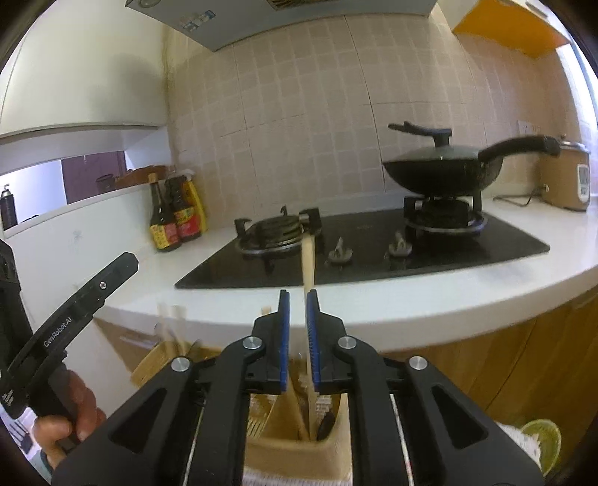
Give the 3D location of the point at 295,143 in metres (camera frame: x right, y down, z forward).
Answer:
(-0.011, -0.347, 0.749)

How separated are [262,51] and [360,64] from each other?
369mm

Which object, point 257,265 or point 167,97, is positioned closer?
point 257,265

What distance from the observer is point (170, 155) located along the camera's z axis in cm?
81.8

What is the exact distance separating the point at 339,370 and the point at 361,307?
0.204 meters

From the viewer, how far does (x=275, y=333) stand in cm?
8.5

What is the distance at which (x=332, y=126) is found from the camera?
70.4 cm

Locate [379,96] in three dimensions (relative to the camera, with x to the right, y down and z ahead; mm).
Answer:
(275, -499, 632)

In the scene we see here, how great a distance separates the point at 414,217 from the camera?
48.5 centimetres

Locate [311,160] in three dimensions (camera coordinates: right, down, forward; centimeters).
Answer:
(4.4, -28.5, 75.9)

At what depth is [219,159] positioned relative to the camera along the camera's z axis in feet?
2.687

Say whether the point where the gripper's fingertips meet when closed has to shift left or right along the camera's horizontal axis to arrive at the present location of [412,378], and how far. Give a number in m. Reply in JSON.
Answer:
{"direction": "right", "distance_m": 0.035}

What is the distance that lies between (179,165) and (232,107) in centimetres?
34.1

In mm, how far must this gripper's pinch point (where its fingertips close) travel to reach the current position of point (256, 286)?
236

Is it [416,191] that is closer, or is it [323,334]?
[323,334]

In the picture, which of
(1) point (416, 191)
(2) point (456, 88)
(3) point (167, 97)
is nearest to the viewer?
(1) point (416, 191)

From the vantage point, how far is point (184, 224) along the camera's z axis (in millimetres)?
753

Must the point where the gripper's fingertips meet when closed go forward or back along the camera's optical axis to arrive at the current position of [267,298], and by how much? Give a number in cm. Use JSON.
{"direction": "forward", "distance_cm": 18.9}

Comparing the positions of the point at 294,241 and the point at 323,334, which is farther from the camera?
the point at 294,241

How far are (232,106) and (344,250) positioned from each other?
0.717 meters

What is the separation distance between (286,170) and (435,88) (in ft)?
2.107

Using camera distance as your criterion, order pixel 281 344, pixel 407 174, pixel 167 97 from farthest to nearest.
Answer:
pixel 167 97 → pixel 407 174 → pixel 281 344

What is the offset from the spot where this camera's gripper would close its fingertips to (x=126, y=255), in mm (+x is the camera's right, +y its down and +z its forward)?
(-136, -26, 15)

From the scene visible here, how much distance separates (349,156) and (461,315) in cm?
64.5

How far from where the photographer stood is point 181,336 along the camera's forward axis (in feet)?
1.011

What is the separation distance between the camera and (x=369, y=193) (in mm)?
756

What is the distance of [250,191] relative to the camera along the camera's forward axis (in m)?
0.839
